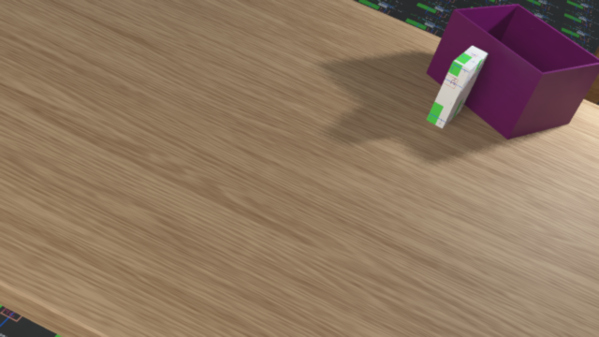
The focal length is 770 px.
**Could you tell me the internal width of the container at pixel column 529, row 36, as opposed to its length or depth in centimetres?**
16.1

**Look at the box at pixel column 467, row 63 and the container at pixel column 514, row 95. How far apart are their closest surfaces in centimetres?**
2.2

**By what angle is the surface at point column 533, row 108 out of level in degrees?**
90

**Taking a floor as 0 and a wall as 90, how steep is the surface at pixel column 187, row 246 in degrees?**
0

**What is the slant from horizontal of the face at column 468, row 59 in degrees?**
0

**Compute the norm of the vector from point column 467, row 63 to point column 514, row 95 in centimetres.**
10.5

